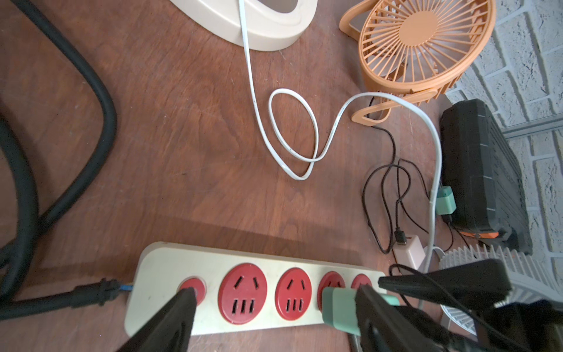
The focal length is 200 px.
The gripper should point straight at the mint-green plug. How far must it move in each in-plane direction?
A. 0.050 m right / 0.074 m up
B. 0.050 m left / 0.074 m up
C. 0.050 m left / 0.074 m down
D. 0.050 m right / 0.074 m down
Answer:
D
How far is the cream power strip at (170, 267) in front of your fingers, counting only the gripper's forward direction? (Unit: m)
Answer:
0.018 m.
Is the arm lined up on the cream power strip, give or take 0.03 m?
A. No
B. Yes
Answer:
A
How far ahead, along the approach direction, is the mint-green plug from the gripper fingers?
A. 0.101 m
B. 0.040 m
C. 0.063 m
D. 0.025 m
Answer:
B
